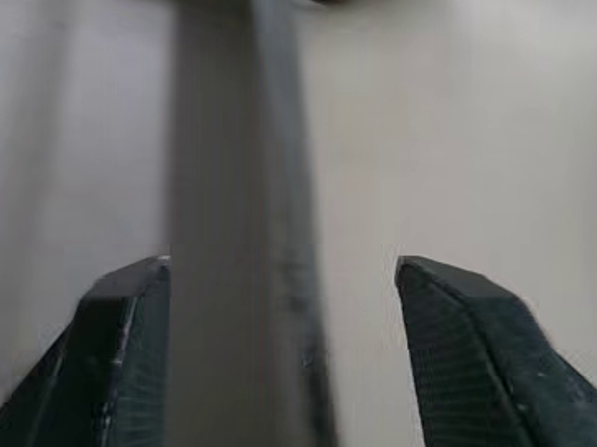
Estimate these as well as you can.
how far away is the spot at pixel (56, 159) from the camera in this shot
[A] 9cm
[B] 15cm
[B]
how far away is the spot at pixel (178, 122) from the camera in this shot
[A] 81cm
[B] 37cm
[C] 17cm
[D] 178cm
[C]
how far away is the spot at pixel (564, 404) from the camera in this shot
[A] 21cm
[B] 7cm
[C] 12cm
[B]
